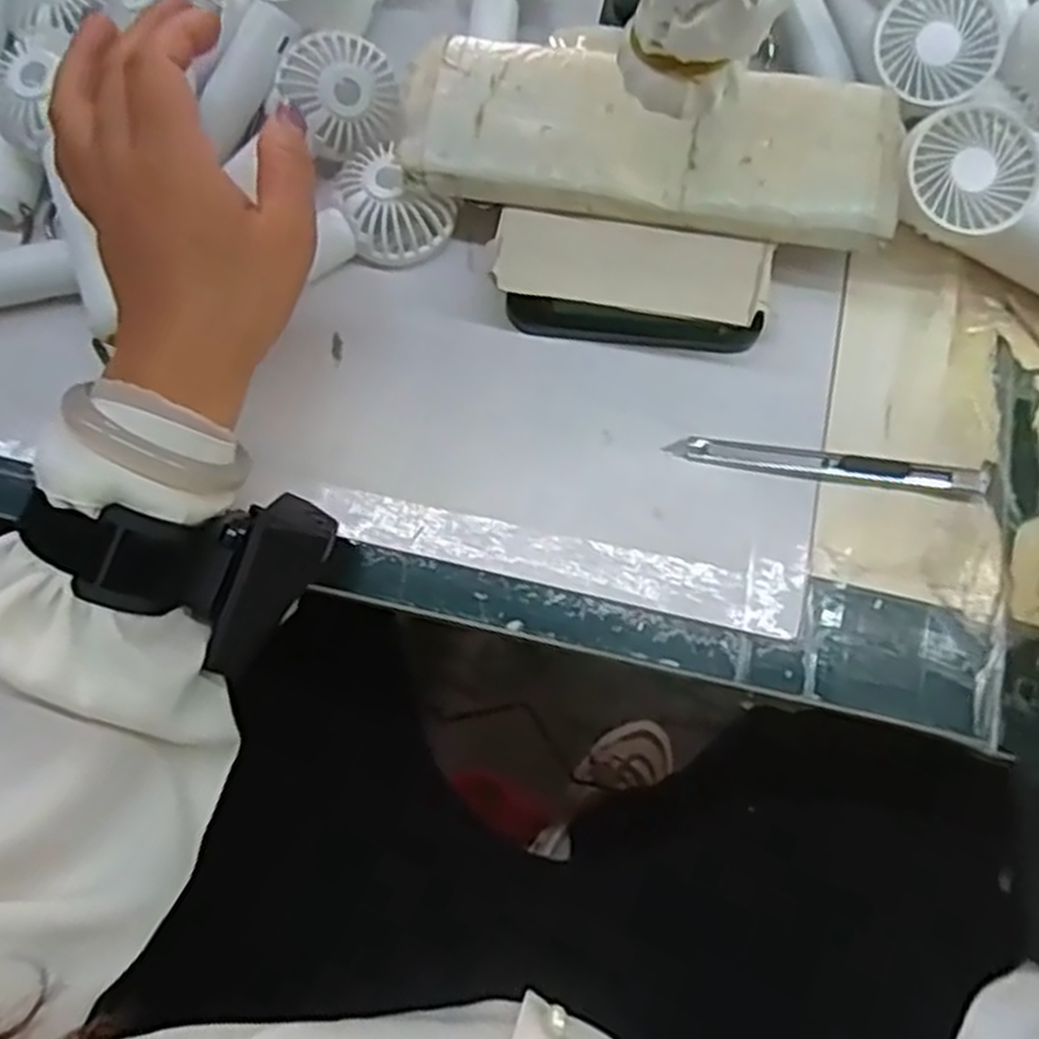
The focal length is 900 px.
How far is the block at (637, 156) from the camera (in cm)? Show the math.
Edges: (404, 98), (901, 165)
Real span across the line of sight ≈ 22.3 cm
Span in pixels = √((901 - 404)² + (165 - 98)²) = 501 px
Depth = focal length × real span / span in pixels = 900 × 22.3 / 501 = 40.1 cm
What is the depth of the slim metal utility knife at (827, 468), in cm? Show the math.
Edges: (664, 449), (989, 487)
Real span across the line of sight ≈ 14.3 cm
Span in pixels = √((989 - 664)² + (487 - 449)²) = 327 px
Depth = focal length × real span / span in pixels = 900 × 14.3 / 327 = 39.4 cm
